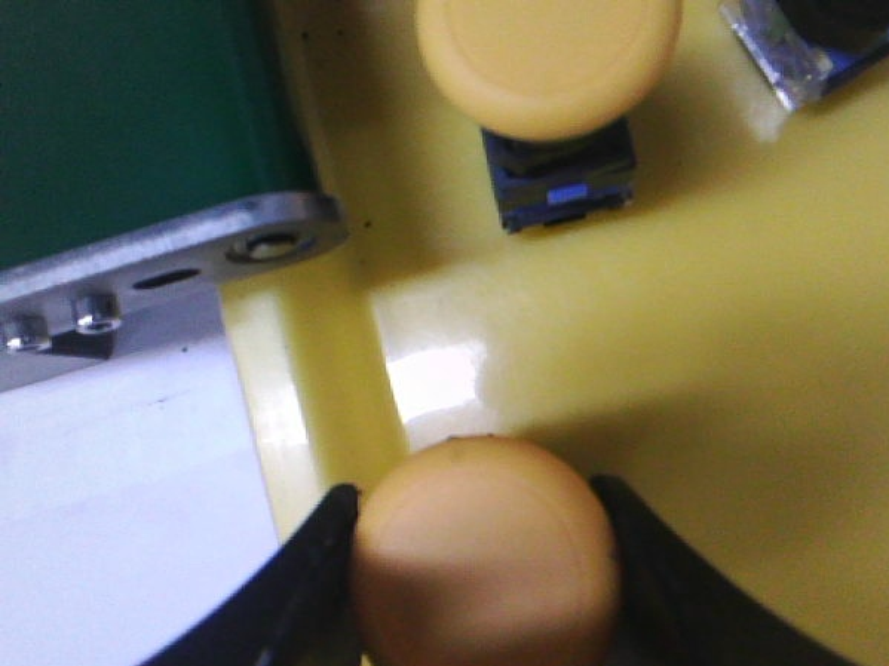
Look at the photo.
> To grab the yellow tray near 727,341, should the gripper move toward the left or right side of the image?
Right.
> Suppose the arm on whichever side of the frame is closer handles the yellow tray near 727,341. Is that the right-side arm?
Yes.
